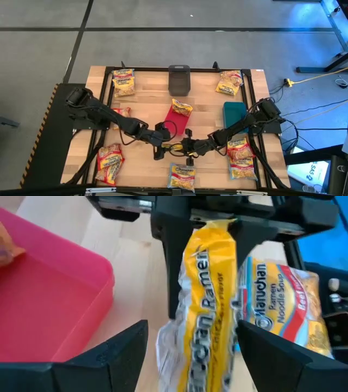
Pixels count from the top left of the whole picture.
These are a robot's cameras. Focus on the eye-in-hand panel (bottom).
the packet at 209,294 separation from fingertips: 2.6 centimeters
